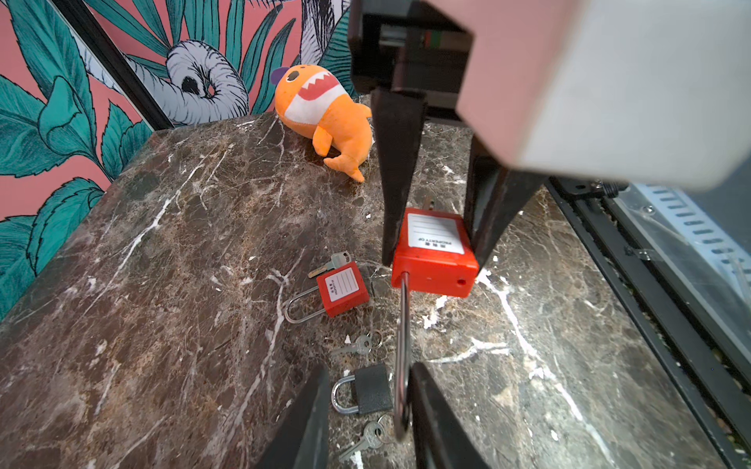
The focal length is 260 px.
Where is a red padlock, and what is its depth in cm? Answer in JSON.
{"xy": [434, 253], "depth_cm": 12.4}
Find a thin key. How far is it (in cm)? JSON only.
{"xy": [371, 440], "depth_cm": 20.6}
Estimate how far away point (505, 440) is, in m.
0.20
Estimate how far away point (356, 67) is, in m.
0.11
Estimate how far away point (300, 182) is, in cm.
41.2
